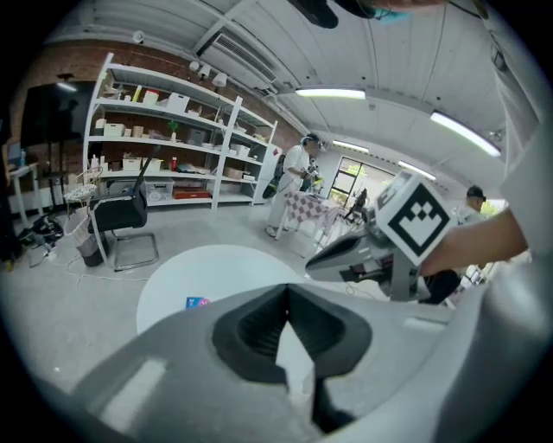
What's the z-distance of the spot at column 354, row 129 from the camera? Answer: Close to 120.4 in.
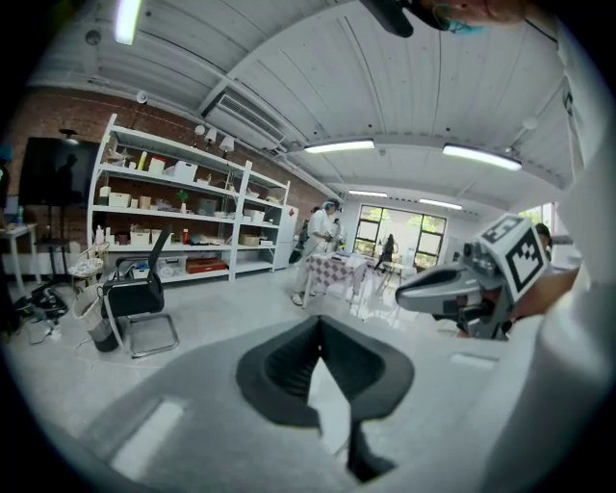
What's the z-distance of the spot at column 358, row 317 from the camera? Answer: Close to 78.5 in.
